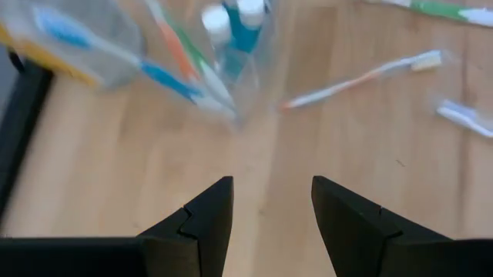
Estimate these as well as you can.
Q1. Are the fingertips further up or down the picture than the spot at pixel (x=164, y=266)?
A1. Up

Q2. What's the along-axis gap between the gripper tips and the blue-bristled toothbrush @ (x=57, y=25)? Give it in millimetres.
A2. About 57 mm

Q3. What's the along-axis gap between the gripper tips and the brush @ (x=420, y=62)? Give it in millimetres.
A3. About 182 mm

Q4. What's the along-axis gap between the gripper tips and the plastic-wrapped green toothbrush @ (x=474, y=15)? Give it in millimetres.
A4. About 205 mm

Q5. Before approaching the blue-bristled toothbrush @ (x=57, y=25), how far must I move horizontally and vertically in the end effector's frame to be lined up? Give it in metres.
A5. Left by 0.119 m, then up by 0.069 m

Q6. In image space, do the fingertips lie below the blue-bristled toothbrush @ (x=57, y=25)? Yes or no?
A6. Yes

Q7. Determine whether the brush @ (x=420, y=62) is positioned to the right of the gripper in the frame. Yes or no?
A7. Yes

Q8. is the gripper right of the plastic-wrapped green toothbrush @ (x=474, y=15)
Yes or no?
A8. No

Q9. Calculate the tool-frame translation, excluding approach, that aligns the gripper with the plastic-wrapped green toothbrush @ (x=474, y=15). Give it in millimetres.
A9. Right by 236 mm, then up by 92 mm

